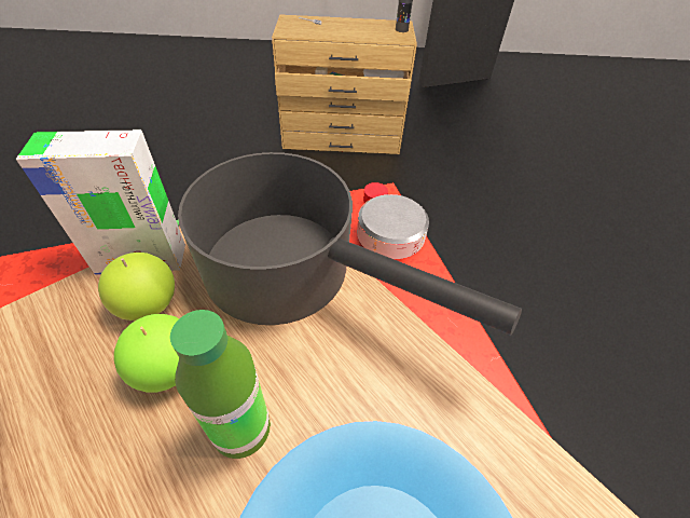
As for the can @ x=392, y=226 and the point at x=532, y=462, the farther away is the can @ x=392, y=226.
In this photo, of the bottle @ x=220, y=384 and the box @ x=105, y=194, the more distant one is the box.
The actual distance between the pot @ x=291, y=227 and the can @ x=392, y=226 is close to 0.13 meters.
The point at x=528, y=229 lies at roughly 1.84 meters from the camera.
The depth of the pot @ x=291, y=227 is 0.52 meters.
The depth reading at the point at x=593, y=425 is 1.28 meters.
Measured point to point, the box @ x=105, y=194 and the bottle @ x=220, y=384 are 0.24 meters apart.
